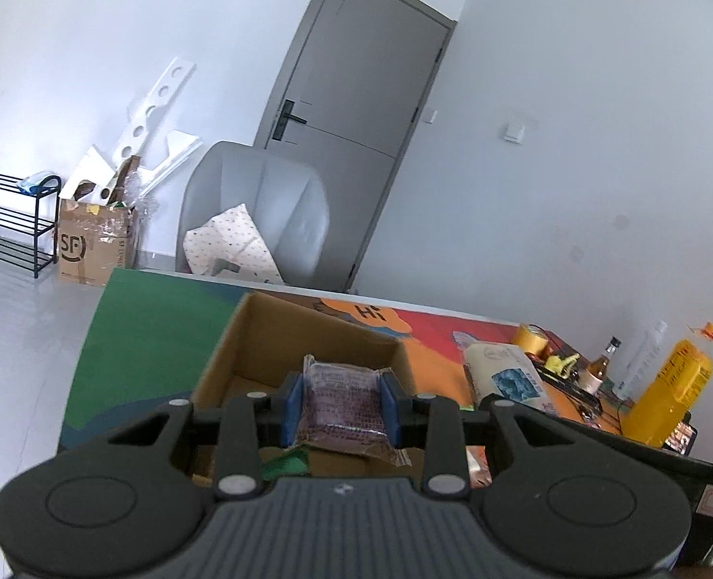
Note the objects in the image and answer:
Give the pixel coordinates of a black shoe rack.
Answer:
(9, 218)

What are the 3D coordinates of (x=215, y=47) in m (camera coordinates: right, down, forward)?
(-0.669, -1.183, 1.344)

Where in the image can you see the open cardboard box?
(250,338)

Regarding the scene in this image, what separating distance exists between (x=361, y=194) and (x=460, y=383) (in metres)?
1.699

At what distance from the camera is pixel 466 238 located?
4.851 feet

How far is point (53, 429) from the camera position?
0.712m

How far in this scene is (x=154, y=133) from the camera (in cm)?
142.8

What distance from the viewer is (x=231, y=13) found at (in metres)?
1.278

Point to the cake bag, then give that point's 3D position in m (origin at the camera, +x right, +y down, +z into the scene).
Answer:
(509, 372), at (0.095, 0.051, 0.203)

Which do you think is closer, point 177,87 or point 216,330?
point 216,330

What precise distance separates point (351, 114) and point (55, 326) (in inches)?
69.88

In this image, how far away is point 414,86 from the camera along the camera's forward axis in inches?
71.58

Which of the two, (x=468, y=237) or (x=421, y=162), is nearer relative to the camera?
(x=468, y=237)

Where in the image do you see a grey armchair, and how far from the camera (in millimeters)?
(260, 209), 1061 millimeters

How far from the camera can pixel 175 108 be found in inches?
55.90

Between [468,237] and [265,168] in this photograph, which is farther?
[468,237]

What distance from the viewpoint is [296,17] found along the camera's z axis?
1.408m

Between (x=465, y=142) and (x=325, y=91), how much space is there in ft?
2.522

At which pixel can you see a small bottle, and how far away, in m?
[603, 364], 0.609 m

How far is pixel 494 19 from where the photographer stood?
4.564 ft

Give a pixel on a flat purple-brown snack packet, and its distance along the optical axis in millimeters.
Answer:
[340,401], 136 millimeters

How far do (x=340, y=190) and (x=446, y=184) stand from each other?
25.01 inches

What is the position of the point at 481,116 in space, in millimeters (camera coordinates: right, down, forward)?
(591, -806, 1458)
